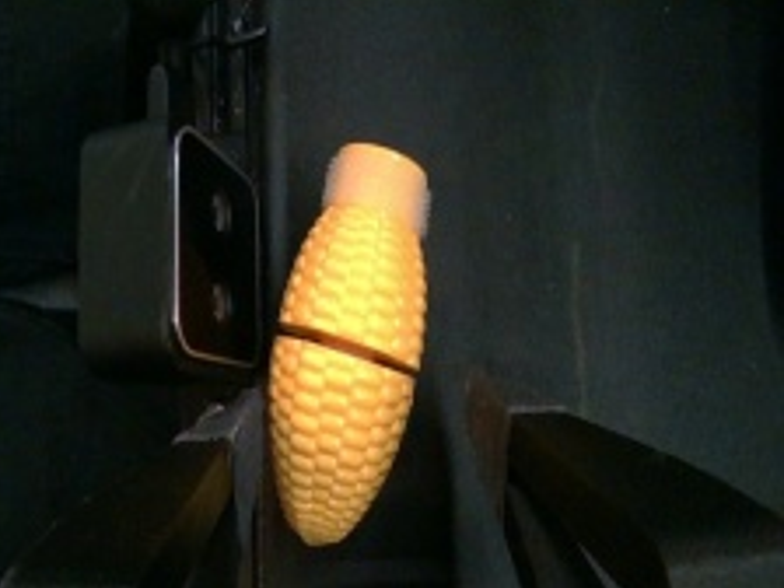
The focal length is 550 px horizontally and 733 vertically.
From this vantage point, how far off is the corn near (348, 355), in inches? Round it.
Relative to the camera, the corn near (348, 355) sits at a depth of 5 in.
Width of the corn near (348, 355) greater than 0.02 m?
Yes
